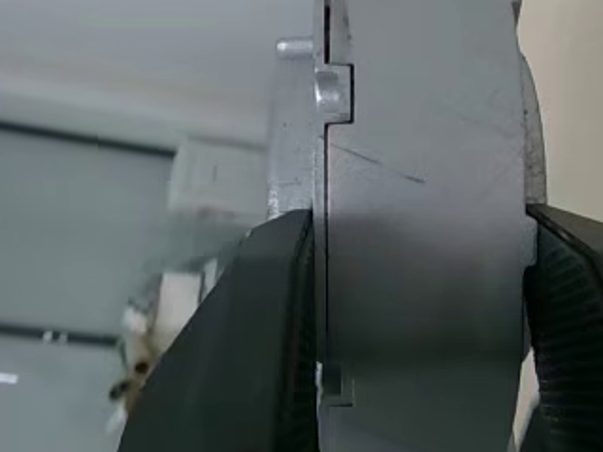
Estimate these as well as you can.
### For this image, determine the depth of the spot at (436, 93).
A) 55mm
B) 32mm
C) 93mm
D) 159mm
C

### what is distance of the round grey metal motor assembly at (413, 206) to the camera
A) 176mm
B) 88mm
B

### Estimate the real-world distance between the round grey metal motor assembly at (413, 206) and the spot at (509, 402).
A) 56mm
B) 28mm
B

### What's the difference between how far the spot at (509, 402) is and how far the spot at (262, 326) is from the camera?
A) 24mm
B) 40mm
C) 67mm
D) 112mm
A

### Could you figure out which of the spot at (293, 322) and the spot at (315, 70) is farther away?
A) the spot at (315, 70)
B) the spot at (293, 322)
A

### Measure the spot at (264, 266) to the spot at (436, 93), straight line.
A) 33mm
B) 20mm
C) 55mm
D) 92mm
A

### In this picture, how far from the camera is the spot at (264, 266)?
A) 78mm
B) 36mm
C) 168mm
A

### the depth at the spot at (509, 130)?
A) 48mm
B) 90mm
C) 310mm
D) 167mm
B

